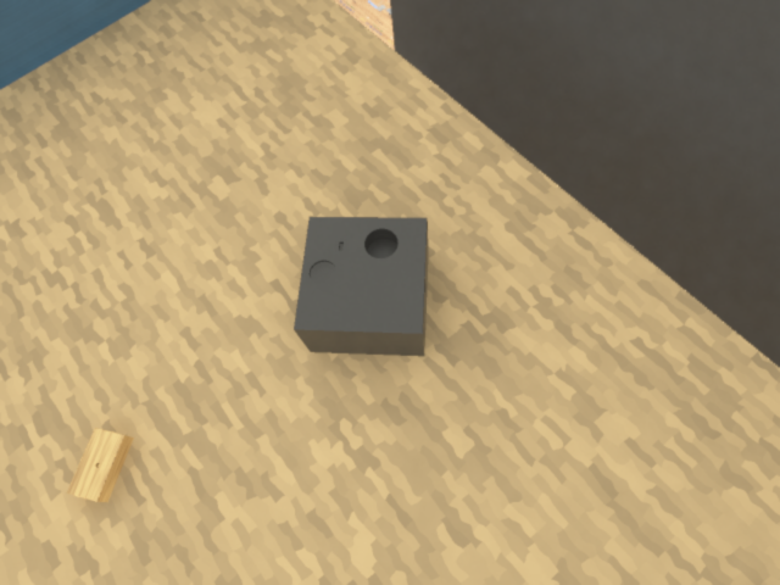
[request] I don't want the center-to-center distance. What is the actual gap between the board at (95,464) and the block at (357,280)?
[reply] approx. 7.7 inches
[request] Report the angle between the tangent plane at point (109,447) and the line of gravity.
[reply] approx. 90 degrees
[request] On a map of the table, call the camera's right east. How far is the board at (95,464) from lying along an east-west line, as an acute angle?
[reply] approx. 77 degrees
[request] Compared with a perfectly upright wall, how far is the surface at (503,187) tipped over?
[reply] approx. 90 degrees
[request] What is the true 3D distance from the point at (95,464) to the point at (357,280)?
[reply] approx. 12.1 inches
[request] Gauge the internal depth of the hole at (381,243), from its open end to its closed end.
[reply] approx. 0.8 inches
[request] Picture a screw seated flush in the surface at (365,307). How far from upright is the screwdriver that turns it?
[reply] approx. 0 degrees
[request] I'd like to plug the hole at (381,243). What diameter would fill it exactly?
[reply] approx. 1.3 inches
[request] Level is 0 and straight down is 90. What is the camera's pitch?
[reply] approx. 66 degrees
